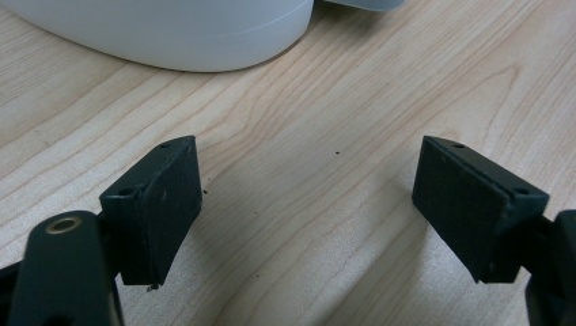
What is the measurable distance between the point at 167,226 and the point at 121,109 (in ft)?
0.235

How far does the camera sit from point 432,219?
0.087m

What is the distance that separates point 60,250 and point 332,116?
3.73 inches

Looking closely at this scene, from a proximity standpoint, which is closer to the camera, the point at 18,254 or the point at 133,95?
the point at 18,254

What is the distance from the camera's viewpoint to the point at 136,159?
0.361 feet

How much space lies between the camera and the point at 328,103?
0.121m

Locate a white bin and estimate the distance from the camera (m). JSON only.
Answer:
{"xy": [169, 31], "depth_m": 0.107}

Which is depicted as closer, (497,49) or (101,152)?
(101,152)

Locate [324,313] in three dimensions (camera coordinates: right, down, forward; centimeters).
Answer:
(1.1, 4.5, 8.9)

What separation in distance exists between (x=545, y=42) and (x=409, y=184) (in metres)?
0.104

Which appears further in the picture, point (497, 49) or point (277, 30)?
point (497, 49)

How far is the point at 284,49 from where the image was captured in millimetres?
127

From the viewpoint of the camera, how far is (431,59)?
0.132 m

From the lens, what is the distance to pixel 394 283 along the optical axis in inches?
3.64

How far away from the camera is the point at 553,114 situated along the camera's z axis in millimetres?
120

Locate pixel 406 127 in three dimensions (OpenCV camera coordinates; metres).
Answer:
(0.047, -0.014, 0.117)

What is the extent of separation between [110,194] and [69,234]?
1.1cm

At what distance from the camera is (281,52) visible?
0.435 ft
